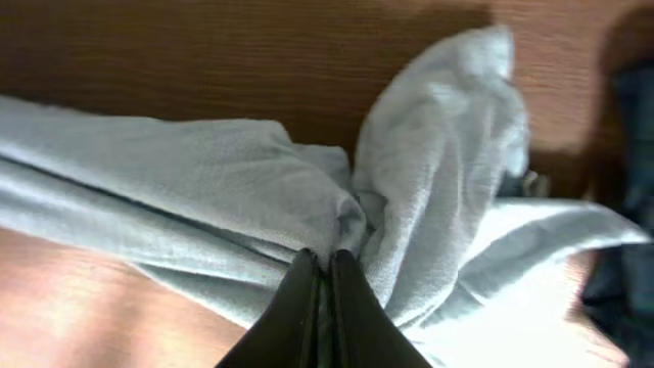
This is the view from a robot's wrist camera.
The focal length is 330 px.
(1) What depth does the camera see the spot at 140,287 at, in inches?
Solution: 13.2
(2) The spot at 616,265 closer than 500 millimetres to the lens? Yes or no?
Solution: Yes
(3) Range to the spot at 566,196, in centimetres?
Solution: 21.9
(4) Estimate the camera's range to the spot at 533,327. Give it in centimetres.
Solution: 25.1
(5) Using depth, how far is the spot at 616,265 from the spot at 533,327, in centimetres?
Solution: 7.6
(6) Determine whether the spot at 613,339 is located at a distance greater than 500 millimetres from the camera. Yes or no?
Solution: No
